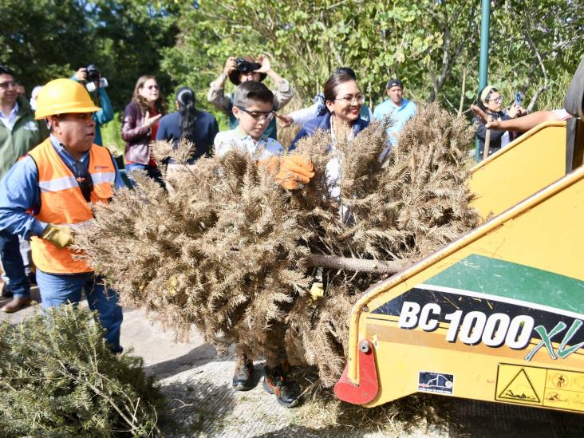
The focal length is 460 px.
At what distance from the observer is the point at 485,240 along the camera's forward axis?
1.89 metres

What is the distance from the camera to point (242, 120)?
3.10 meters

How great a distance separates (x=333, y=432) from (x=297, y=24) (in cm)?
741

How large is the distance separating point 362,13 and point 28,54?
1964 centimetres

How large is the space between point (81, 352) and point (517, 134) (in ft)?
20.2

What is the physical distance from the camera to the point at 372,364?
2.06 meters

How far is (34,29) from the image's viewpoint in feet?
70.2

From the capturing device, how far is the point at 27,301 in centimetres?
501

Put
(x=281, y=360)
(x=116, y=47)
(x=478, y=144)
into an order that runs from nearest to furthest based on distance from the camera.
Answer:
(x=281, y=360) → (x=478, y=144) → (x=116, y=47)

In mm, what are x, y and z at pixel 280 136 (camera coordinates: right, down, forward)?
(-200, -1423, 7965)

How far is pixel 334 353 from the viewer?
7.52 feet

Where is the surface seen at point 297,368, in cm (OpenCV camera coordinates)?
(4, 108, 332)

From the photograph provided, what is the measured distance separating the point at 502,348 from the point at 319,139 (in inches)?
51.9

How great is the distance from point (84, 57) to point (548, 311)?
2652cm

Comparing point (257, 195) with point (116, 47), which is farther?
point (116, 47)

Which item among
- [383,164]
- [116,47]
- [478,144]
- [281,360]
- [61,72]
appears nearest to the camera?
[383,164]

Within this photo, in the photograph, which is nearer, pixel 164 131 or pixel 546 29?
pixel 164 131

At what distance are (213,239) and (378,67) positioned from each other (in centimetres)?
661

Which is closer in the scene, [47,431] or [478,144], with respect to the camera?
[47,431]

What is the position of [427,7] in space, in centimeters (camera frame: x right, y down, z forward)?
(233, -364, 791)

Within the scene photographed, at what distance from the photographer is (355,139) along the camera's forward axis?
2396mm

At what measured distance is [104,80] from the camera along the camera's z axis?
5.55m

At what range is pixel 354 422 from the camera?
2.78 meters
